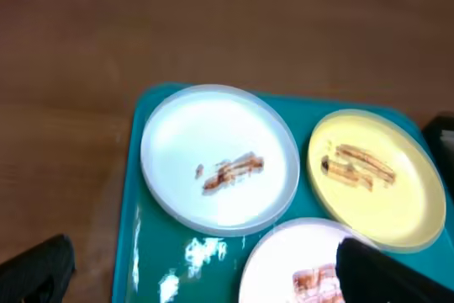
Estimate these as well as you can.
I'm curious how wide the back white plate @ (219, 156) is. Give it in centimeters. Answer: 18.5 cm
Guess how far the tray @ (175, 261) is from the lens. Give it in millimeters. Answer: 270 mm
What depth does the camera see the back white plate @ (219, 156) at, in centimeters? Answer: 33.0 cm
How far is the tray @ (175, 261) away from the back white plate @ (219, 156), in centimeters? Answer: 12.9 cm
